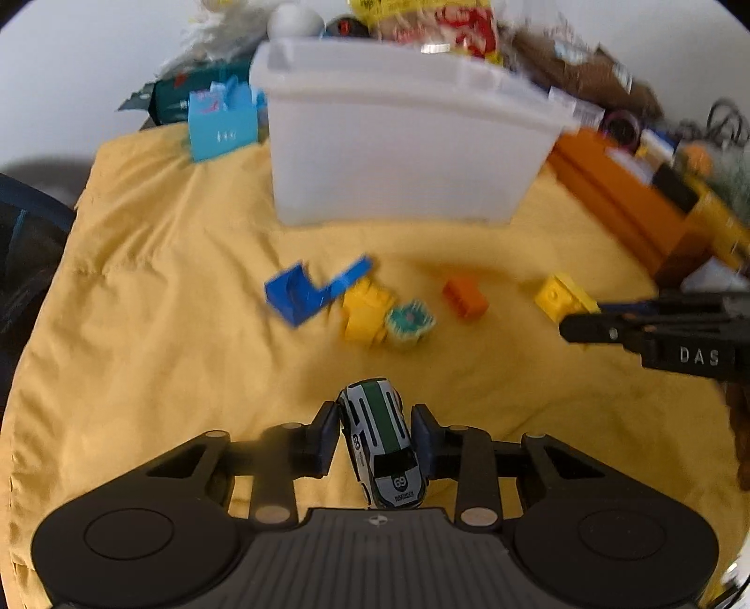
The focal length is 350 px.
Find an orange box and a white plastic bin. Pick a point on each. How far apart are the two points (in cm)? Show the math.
Orange box: at (462, 293), depth ≈ 24.5 cm
White plastic bin: at (386, 132), depth ≈ 22.3 cm
Difference in the image plane ≈ 12.8 cm
Depth difference = 24.5 - 22.3 = 2.2 cm
Distance = √(difference in the image plane² + depth difference²) = √(12.8² + 2.2²) = 13.0 cm
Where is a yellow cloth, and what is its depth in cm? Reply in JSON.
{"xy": [157, 343], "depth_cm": 19.4}
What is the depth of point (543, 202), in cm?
37.4
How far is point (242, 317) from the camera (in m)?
0.217
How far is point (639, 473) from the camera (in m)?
0.183
